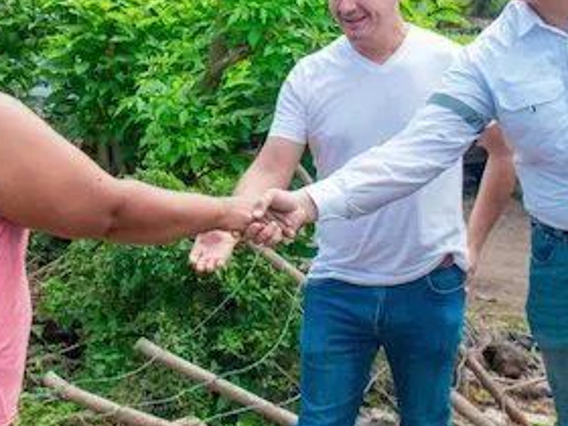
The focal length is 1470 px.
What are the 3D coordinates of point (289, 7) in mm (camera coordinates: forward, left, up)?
(7213, -24, 1011)

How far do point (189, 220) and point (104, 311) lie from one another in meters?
3.78

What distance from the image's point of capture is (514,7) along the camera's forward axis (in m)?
4.27

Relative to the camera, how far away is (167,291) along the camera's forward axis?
23.0ft

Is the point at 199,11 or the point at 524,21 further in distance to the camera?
the point at 199,11

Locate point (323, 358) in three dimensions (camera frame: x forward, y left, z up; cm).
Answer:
(472, -13, -46)

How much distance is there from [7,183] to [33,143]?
3.7 inches

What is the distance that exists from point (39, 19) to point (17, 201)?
18.5 ft

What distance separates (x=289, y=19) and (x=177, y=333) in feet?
5.37

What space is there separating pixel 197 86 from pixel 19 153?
4678 mm

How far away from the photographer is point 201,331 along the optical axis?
690 cm

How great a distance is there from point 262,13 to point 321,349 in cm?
283

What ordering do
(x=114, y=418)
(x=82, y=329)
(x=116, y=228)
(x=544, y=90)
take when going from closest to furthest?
(x=116, y=228), (x=544, y=90), (x=114, y=418), (x=82, y=329)

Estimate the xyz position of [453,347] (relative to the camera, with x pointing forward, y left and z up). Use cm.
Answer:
(477, -55, -44)

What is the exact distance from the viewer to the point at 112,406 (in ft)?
18.9

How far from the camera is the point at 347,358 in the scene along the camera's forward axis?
4724 mm

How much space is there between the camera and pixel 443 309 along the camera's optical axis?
471 centimetres

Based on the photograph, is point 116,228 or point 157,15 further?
point 157,15

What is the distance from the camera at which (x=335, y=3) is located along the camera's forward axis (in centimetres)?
475

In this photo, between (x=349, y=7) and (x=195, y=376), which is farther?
(x=195, y=376)

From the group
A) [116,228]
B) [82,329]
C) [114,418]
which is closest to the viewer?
[116,228]

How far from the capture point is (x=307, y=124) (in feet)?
15.9

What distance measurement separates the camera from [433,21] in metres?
7.45
